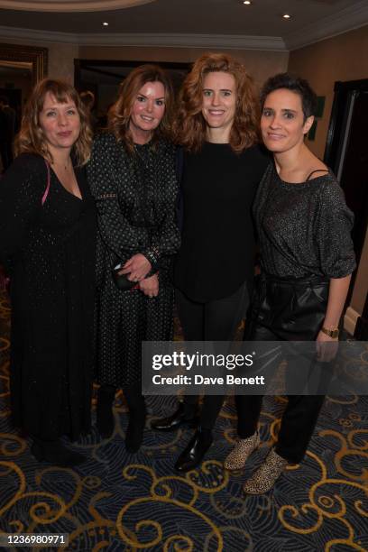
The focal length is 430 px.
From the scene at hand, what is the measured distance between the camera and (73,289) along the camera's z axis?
183 centimetres

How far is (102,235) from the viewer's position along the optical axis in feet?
6.10

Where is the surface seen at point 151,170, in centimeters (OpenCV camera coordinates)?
(-14, -46, 186)

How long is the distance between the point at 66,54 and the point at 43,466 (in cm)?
699

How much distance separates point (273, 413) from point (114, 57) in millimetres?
6308

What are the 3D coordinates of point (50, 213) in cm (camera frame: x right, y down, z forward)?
(-52, -24, 167)

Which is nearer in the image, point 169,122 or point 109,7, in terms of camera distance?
point 169,122

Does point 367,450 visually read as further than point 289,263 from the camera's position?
Yes

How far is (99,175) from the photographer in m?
1.80

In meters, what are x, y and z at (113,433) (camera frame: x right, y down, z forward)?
(-0.39, 0.87, 2.38)

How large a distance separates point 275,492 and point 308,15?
463 cm

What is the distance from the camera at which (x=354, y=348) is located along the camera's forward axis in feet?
12.1

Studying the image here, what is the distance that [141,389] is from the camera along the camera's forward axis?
221 cm

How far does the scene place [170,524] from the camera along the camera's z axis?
185cm

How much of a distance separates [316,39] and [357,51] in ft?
3.62

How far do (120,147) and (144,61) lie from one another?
576 centimetres

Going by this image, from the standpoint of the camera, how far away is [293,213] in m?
1.61

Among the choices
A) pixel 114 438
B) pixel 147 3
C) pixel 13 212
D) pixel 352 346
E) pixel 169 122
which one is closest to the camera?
pixel 13 212

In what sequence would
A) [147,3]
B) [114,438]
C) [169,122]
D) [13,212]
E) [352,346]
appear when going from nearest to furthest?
[13,212] → [169,122] → [114,438] → [352,346] → [147,3]

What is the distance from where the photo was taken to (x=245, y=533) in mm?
1839

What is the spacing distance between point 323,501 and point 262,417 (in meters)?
0.66

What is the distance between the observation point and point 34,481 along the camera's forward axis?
6.63 feet

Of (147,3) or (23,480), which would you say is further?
(147,3)
